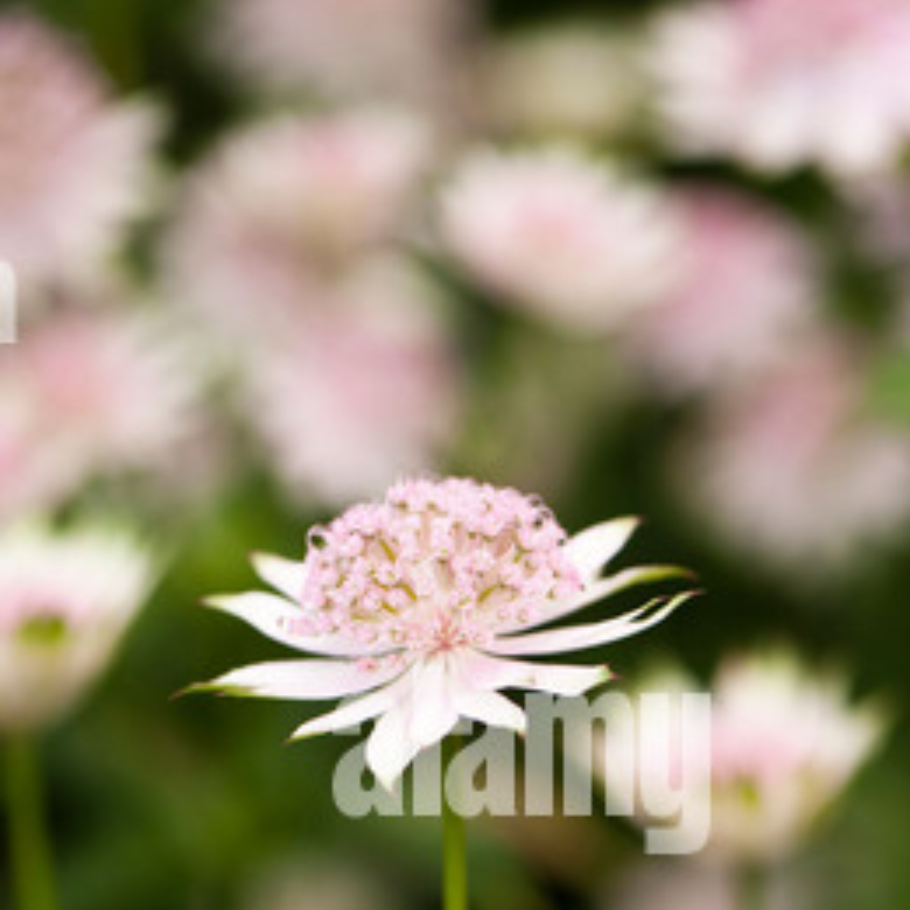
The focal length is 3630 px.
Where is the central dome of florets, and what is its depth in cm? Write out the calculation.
Position in the image: (435, 568)
Edge pixels: (306, 586), (565, 551)
Span in the image = sqrt((565 - 306)^2 + (586 - 551)^2) = 261 px
Real span ≈ 1.7 cm
Depth = focal length * real span / span in the image = 3630 * 1.7 / 261 = 23.6 cm
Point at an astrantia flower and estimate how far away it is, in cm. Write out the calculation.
Position in the image: (435, 614)
Edge pixels: (215, 680), (663, 568)
Span in the image = sqrt((663 - 215)^2 + (680 - 568)^2) = 462 px
Real span ≈ 3.0 cm
Depth = focal length * real span / span in the image = 3630 * 3.0 / 462 = 23.6 cm
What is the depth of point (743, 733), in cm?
31.2
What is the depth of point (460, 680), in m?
0.231
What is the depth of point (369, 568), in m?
0.235
